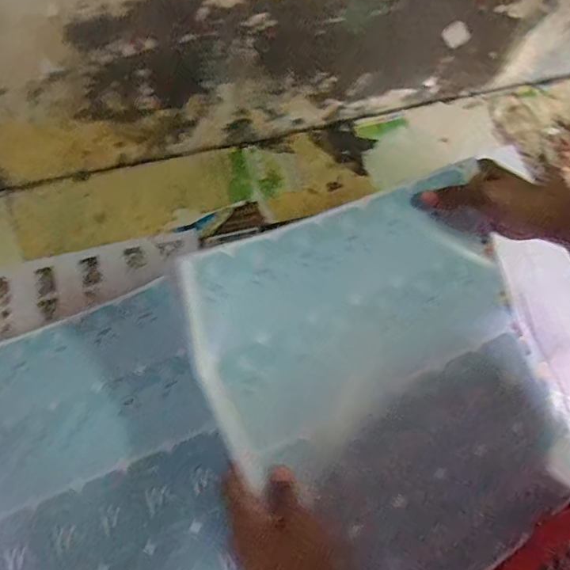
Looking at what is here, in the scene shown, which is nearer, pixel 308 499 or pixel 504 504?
pixel 308 499

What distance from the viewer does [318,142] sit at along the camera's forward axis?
27.31 inches

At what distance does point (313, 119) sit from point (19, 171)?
430 millimetres

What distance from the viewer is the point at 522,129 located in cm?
71.8

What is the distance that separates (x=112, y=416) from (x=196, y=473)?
0.402 feet

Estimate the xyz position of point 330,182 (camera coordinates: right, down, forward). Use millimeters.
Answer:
(66, -150, 677)

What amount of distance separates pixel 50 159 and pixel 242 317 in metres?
0.395

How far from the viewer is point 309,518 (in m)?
0.383

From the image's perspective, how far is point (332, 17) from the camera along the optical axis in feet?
1.795

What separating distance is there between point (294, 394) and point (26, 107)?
46.5 centimetres

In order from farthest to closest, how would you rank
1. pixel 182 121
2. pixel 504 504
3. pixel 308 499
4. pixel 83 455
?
pixel 182 121, pixel 83 455, pixel 504 504, pixel 308 499

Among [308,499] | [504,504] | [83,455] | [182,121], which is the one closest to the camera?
[308,499]

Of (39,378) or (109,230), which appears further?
(109,230)

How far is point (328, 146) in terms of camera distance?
2.272ft

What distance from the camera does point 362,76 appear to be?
64.5 centimetres

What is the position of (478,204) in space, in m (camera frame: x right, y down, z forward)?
(0.199, -0.081, 0.476)

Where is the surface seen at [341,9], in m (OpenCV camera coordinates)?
(0.063, -0.313, 0.540)

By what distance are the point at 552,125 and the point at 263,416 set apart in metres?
0.642

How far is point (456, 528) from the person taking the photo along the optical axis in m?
0.430

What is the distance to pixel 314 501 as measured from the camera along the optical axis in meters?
0.393

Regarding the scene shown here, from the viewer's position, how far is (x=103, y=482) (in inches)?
19.28

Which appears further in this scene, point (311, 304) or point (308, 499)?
point (311, 304)
